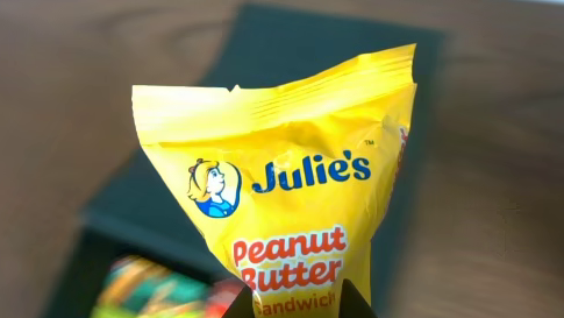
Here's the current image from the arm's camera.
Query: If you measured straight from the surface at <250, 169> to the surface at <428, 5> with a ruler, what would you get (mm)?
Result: About 324 millimetres apart.
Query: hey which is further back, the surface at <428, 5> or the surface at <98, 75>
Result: The more distant is the surface at <98, 75>.
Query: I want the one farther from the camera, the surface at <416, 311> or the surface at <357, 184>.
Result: The farther one is the surface at <416, 311>.
